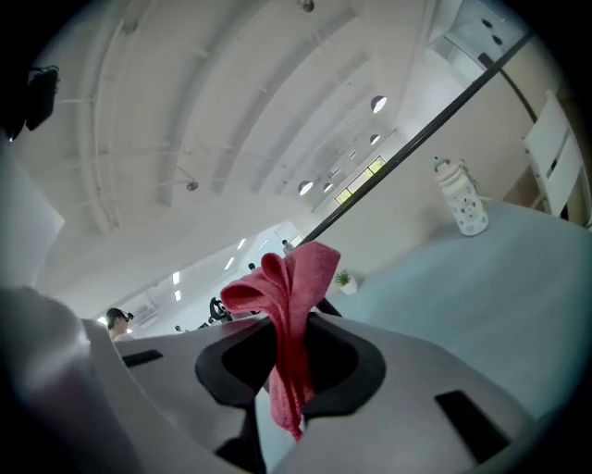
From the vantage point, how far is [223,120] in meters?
2.00

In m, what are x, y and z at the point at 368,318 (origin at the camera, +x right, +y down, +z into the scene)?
(0.186, 0.196, 0.309)

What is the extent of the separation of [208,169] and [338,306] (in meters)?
3.64

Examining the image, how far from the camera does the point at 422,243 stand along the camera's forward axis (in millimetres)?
353

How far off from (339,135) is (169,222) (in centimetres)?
591.5

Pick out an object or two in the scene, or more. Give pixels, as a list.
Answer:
- white patterned bottle (462, 197)
- cloth (289, 316)

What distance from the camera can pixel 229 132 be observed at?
2.33 metres

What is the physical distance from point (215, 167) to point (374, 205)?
361.5 centimetres

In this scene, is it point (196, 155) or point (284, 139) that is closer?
point (196, 155)

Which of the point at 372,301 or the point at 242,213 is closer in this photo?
the point at 372,301

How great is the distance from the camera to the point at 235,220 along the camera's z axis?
3518mm

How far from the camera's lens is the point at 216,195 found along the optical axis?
134.45 inches

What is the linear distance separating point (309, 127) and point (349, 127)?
1868 millimetres

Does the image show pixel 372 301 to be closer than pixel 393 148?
Yes

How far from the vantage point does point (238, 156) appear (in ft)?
9.89

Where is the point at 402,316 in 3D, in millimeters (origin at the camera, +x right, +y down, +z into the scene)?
(225, 157, 231)

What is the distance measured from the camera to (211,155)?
2.46 metres

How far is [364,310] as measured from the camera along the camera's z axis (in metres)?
0.34
